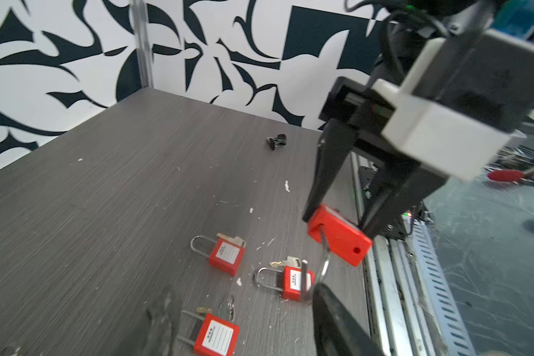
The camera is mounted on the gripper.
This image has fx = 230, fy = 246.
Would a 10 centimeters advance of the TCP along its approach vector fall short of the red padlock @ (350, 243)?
no
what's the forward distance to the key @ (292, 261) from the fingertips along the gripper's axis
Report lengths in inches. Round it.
9
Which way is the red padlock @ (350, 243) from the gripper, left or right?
right
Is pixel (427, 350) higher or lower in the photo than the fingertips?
lower
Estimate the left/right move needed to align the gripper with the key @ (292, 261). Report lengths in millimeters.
right by 84
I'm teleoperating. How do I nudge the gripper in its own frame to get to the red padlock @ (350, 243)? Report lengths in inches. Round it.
right by 3; down by 1; forward by 2
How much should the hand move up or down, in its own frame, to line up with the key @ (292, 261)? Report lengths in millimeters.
down by 220
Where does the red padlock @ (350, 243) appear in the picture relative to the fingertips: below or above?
above
